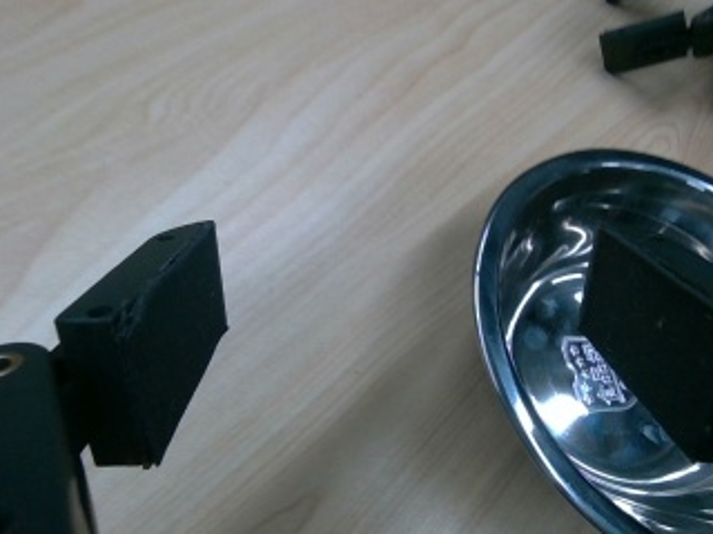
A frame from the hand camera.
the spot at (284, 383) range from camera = 6 inches
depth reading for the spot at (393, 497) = 6 inches
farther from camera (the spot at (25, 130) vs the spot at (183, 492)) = the spot at (25, 130)
